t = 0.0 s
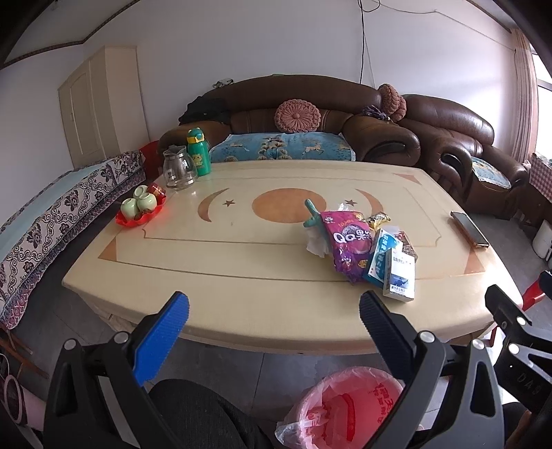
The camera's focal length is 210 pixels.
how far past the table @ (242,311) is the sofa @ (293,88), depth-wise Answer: Measured from the camera, the sofa @ (293,88) sits behind the table @ (242,311) by 45.3 in.
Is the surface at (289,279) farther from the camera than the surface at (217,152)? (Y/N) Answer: N.
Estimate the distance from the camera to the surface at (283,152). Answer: The surface at (283,152) lies at roughly 48.8 in from the camera.
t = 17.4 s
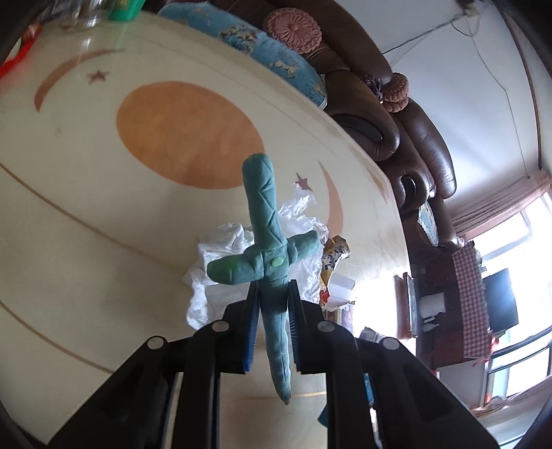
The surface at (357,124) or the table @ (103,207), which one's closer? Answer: Between the table @ (103,207) and the surface at (357,124), the one more in the foreground is the table @ (103,207).
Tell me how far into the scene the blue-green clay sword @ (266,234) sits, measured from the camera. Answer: The blue-green clay sword @ (266,234) has a depth from the camera of 3.8 in.
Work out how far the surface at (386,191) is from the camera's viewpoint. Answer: The camera sees the surface at (386,191) at a depth of 24.9 in.
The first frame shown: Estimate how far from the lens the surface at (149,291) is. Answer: Measured from the camera, the surface at (149,291) is 14.8 in away.
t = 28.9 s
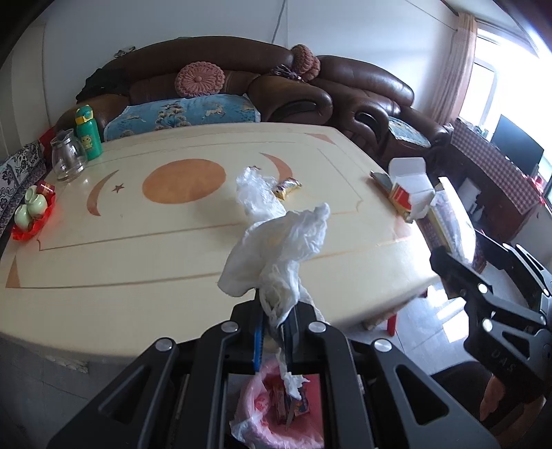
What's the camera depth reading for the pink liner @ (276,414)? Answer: Relative to the camera, the pink liner @ (276,414) sits at a depth of 16.8 in.
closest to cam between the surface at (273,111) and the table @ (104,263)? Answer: Looking at the surface at (273,111) and the table @ (104,263), what sits nearer the lens is the table @ (104,263).
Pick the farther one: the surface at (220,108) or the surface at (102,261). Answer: Of the surface at (220,108) and the surface at (102,261), the camera is farther from the surface at (220,108).
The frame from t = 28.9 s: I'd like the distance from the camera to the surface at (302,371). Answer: The distance between the lens and the surface at (302,371) is 2.5 in.
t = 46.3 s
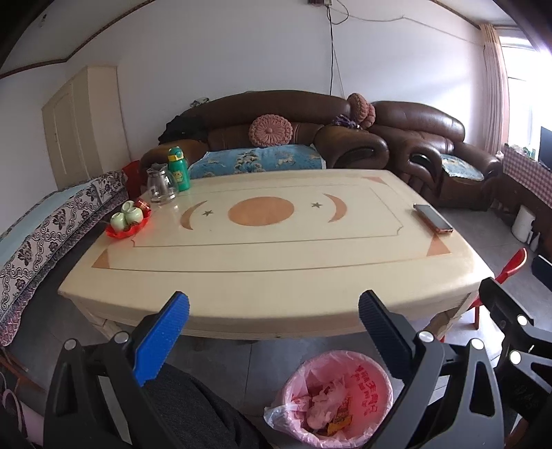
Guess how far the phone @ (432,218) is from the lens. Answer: The distance from the camera to the phone @ (432,218) comes out to 21.1 in.
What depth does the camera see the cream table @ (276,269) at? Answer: The distance between the lens and the cream table @ (276,269) is 17.8 in.
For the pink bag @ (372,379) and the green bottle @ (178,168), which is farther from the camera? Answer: Of the two, the pink bag @ (372,379) and the green bottle @ (178,168), the farther is the green bottle.
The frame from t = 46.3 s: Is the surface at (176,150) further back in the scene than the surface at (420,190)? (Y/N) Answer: N.
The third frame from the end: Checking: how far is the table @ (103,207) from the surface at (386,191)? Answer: Measured in 3D, the distance from the table @ (103,207) to the surface at (386,191) is 28.8 in.
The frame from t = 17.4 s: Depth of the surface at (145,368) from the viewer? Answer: The estimated depth of the surface at (145,368) from the camera is 2.0 in.
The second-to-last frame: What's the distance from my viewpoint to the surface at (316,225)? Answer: The depth of the surface at (316,225) is 3.5 in.
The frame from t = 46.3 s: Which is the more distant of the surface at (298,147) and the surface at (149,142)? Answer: Between the surface at (298,147) and the surface at (149,142), the more distant from the lens is the surface at (149,142).
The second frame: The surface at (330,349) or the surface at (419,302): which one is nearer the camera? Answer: In the comparison between the surface at (330,349) and the surface at (419,302), the closer to the camera is the surface at (330,349).
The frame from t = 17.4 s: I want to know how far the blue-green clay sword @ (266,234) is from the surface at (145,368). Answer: Measured in 3D, the distance from the blue-green clay sword @ (266,234) to the surface at (145,368) is 3.0 in.
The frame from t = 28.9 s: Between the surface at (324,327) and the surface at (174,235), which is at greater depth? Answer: Of the surface at (324,327) and the surface at (174,235), the one with the larger depth is the surface at (174,235).
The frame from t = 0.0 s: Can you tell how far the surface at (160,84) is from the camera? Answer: The camera is separated from the surface at (160,84) by 69.0 in.
